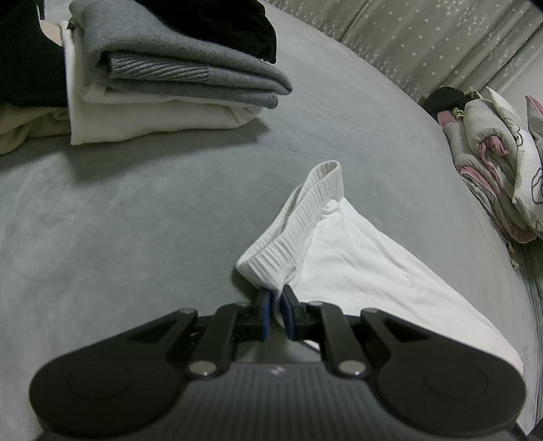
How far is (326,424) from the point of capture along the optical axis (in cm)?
4.0

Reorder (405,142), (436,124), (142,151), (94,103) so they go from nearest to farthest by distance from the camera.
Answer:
(94,103) → (142,151) → (405,142) → (436,124)

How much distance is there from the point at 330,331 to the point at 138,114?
18.0 centimetres

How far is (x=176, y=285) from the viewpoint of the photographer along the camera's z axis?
13.5 cm

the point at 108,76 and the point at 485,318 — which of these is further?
the point at 485,318

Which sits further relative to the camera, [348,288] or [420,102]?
[420,102]

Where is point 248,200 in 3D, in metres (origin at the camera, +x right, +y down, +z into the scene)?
(-0.023, -0.024, 0.193)

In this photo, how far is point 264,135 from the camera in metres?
0.25

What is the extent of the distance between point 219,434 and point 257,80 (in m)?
0.21

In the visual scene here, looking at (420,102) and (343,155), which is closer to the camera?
(343,155)

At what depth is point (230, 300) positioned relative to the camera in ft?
0.48

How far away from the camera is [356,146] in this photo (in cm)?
33.8

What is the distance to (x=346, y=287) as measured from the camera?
18.6cm

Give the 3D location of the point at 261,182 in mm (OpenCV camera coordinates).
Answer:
(-15, -42, 209)

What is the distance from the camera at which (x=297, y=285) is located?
165mm

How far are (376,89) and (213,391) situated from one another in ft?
2.78

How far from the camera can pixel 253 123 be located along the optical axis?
0.25 metres

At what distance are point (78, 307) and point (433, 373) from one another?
0.16 meters

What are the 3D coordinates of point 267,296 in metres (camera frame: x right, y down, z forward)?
(-0.006, 0.033, 0.125)

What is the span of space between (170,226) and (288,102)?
25.3 cm

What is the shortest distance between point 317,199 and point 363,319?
0.11 m

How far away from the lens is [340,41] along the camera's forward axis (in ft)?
5.30

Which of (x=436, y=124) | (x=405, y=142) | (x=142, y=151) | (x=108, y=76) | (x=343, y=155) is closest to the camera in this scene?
(x=108, y=76)
